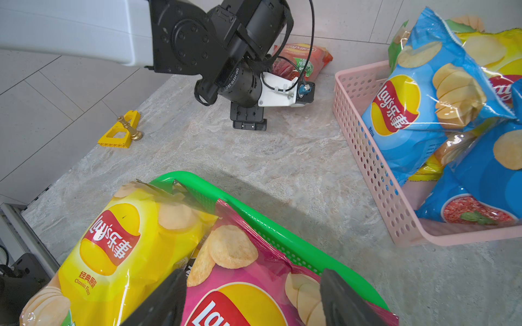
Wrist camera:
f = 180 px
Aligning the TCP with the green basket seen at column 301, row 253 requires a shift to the right.
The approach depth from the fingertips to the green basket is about 95 millimetres.
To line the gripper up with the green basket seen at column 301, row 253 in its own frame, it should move 57 millimetres to the right and 91 millimetres down.
